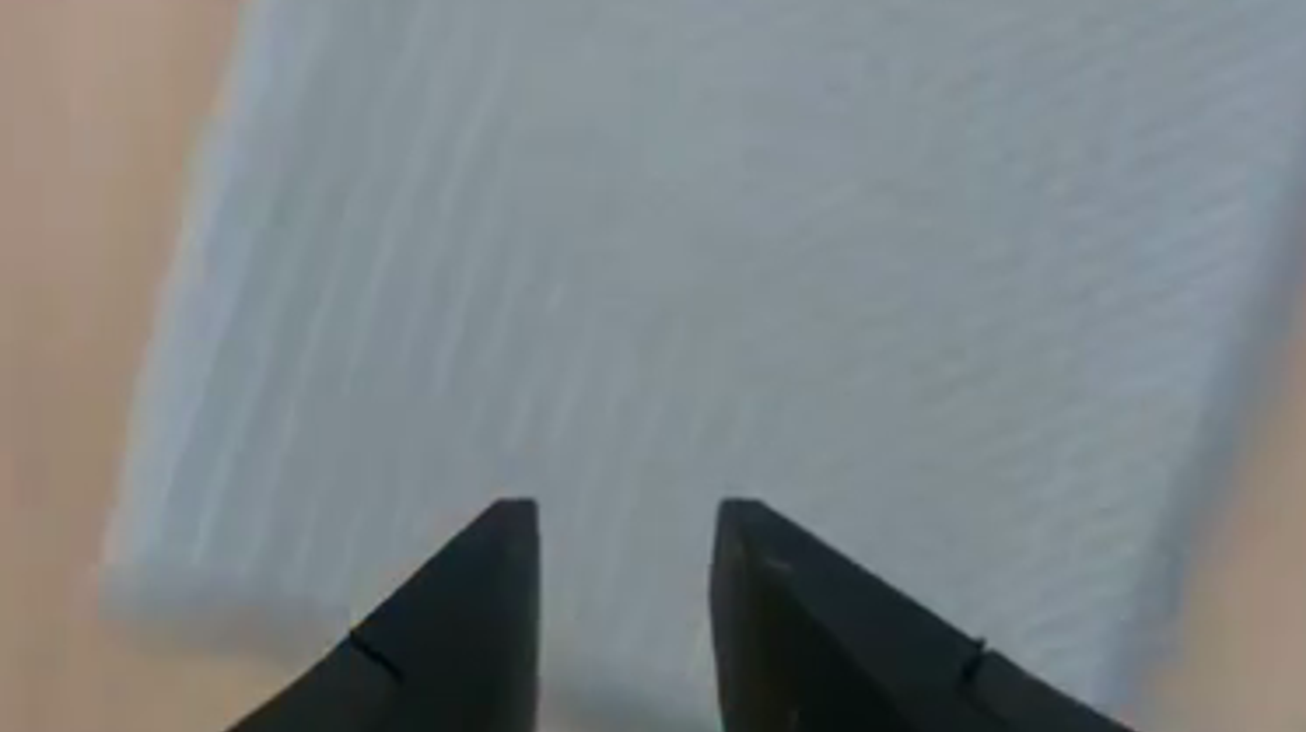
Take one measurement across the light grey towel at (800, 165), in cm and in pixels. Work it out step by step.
Actual size ≈ 18.0 cm
Edges: (247, 42), (1289, 275)
Size in the image = √((1289 − 247)² + (275 − 42)²) = 1068 px
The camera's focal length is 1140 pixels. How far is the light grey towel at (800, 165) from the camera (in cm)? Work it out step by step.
Depth = focal length × actual size / size in the image = 1140 × 18.0 / 1068 = 19.2 cm
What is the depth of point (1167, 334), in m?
0.188
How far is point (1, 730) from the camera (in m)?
0.207
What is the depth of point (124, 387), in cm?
20.1
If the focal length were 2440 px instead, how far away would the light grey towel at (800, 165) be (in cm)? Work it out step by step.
Depth = focal length × actual size / size in the image = 2440 × 18.0 / 1068 = 41.1 cm
